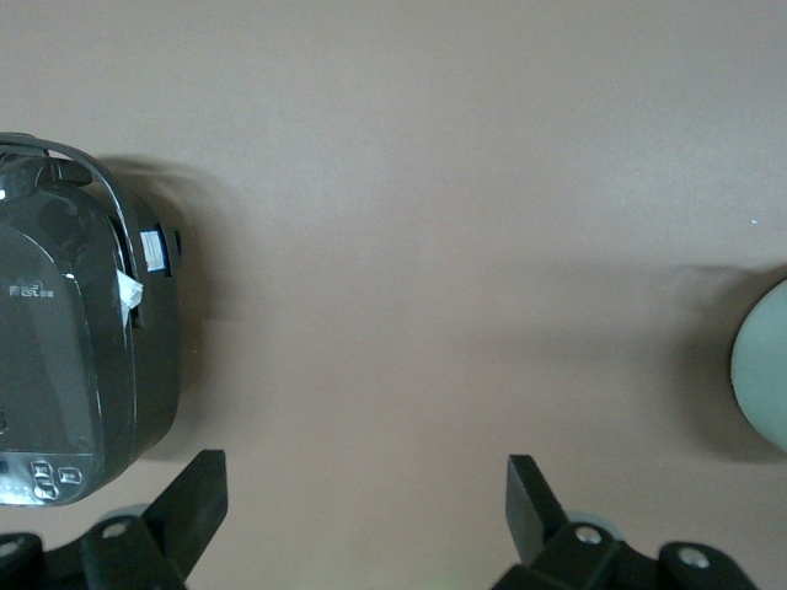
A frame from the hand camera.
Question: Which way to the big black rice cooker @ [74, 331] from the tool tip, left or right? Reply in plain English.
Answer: Compared with the jaws, the big black rice cooker @ [74, 331] is off to the left.

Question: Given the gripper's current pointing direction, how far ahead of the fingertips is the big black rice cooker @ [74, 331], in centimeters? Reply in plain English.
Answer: Depth-wise, along the approach, the big black rice cooker @ [74, 331] lies in front of the fingers by 28.9 cm.

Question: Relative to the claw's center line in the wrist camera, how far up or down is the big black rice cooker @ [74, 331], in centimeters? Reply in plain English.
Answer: For the arm to point straight at the big black rice cooker @ [74, 331], its up/down shift in the gripper's own frame is 0.7 cm up.

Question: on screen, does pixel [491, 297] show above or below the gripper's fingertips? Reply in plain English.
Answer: In the picture, pixel [491, 297] is above the gripper's fingertips.

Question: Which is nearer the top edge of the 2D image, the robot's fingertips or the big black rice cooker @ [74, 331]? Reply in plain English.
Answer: The big black rice cooker @ [74, 331] is nearer the top of the 2D image than the robot's fingertips.

